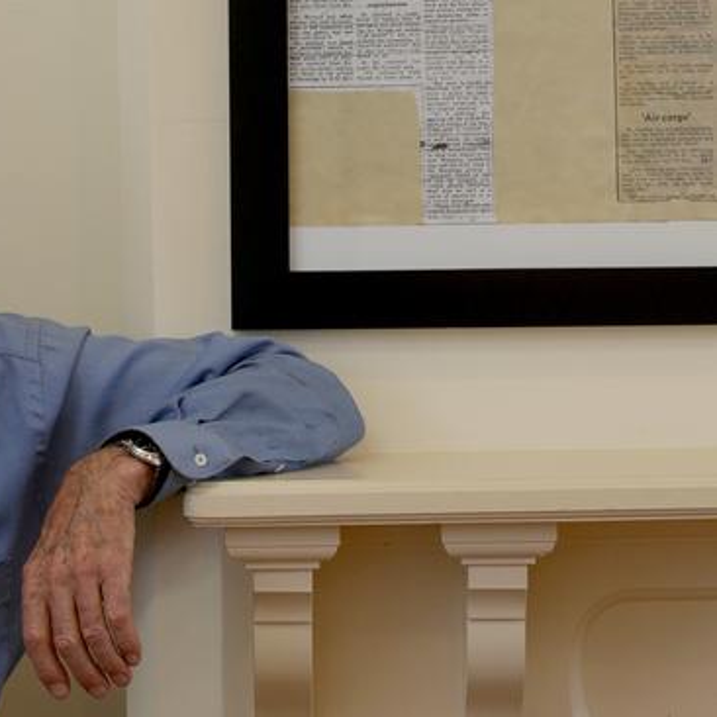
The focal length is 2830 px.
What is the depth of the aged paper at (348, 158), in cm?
223.0
